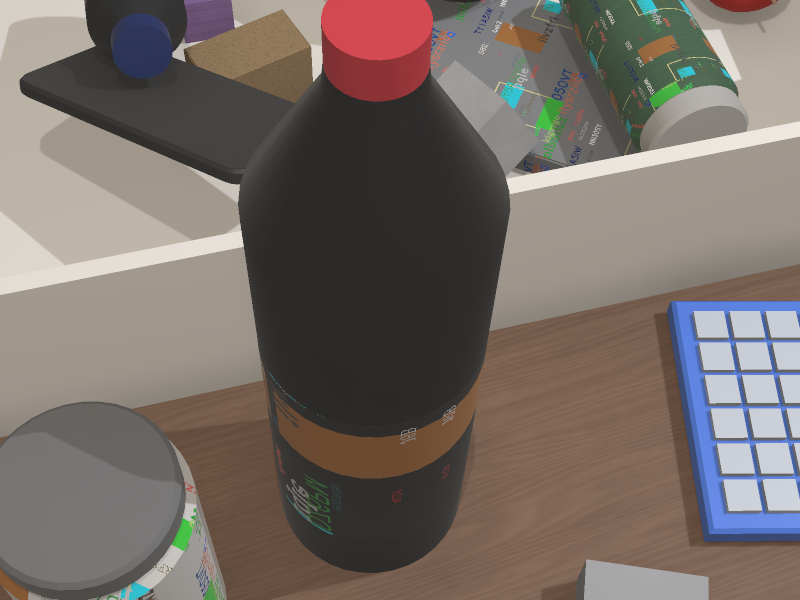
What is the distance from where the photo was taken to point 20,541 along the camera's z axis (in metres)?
0.41

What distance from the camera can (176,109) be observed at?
59.9 centimetres

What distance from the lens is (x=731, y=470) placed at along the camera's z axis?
57.0 cm

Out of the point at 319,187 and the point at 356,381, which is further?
the point at 356,381

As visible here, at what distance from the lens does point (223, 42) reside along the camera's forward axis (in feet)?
2.17

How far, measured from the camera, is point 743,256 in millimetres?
632

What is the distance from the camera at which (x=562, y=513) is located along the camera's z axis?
57.4 cm

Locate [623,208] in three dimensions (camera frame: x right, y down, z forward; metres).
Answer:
(0.106, -0.043, 0.561)

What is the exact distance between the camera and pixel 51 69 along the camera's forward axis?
0.63 meters

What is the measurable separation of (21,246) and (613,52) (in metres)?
0.34

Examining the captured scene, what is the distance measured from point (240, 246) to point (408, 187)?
182 millimetres

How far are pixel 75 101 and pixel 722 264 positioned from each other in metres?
0.35

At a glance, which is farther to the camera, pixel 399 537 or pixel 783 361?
pixel 783 361

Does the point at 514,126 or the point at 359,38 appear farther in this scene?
the point at 514,126

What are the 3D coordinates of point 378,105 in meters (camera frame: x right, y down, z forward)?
(-0.006, -0.053, 0.323)

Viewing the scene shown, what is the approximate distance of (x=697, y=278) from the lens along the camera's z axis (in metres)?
0.64

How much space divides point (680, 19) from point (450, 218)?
1.123ft

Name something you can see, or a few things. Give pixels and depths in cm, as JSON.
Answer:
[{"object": "jar", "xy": [657, 70], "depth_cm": 62.0}, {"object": "phone", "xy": [163, 109], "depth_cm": 59.8}]
